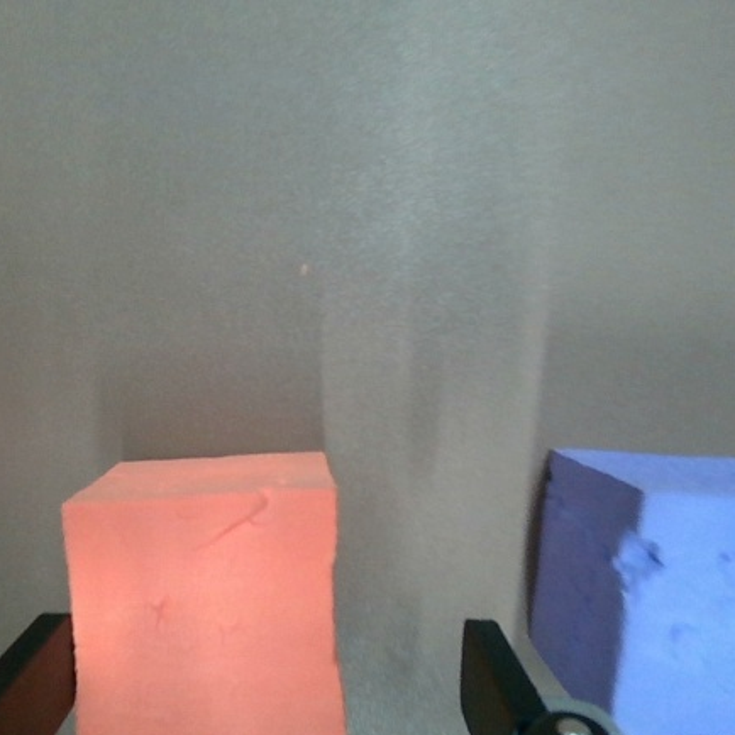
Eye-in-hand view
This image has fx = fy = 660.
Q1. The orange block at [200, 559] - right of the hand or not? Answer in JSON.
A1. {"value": false}

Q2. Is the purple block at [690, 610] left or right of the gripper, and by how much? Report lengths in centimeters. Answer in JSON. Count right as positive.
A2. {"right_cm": 9.5}

